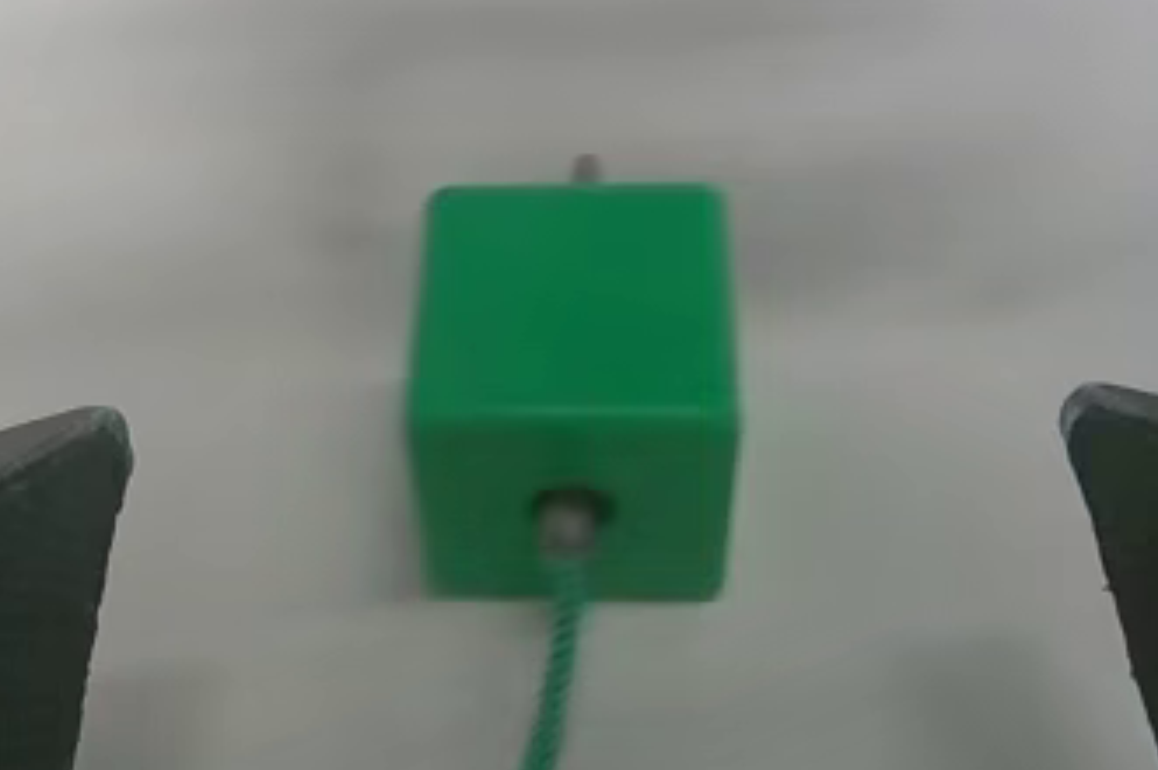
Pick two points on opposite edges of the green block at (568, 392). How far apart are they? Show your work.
Physical span ≈ 2.7 cm
Edge pixels: (411, 392), (736, 392)
Span in pixels = 736 − 411 = 325 px
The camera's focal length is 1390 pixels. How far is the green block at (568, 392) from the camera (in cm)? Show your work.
Depth = focal length × physical span / span in pixels = 1390 × 2.7 / 325 = 11.5 cm
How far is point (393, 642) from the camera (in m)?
0.130
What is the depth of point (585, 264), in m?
0.128
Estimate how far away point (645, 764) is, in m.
0.120
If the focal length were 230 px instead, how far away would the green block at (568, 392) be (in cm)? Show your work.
Depth = focal length × physical span / span in pixels = 230 × 2.7 / 325 = 1.9 cm
